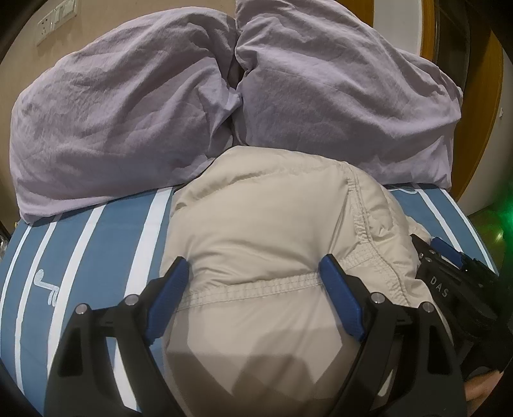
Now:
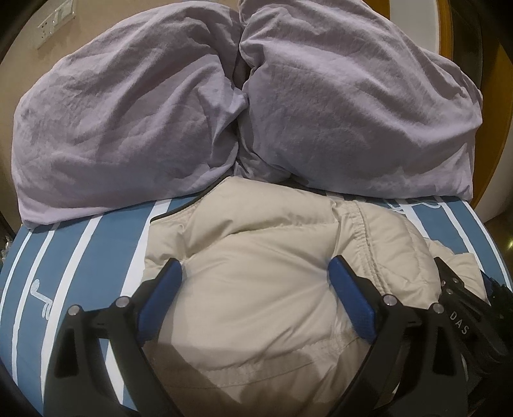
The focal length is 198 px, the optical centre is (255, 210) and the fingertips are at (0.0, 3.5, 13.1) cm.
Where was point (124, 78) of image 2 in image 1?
[132, 77]
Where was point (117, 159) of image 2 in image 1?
[124, 150]
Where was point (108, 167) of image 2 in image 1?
[116, 158]
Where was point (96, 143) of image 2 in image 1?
[104, 136]
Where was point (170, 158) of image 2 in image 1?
[173, 149]
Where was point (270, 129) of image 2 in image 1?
[261, 124]
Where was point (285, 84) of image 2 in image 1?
[275, 86]
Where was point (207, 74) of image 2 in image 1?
[206, 75]
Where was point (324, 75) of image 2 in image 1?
[308, 78]
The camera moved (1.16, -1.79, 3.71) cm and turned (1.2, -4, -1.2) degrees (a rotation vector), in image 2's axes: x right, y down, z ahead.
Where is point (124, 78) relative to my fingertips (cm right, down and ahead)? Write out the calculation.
Match in image 1: (132, 77)
Lens distortion: too large to triangulate
Depth by eye ≈ 16.8 cm
Right of the camera ≈ -16.7 cm
Down from the camera ≈ -17.0 cm
Offset = (right, down, depth) - fingertips = (-16.7, -17.0, 16.8) - (0.0, 3.5, 13.1) = (-16.7, -20.5, 3.7) cm
Would closing now pinch that exact spot? no
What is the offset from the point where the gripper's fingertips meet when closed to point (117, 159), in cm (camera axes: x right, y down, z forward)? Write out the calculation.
Match in image 1: (124, 150)
Lens distortion: too large to triangulate
Depth by eye ≈ 21.0 cm
Right of the camera ≈ -18.4 cm
Down from the camera ≈ -6.8 cm
Offset = (right, down, depth) - fingertips = (-18.4, -6.8, 21.0) - (0.0, 3.5, 13.1) = (-18.4, -10.3, 7.9) cm
Would closing now pinch that exact spot? no
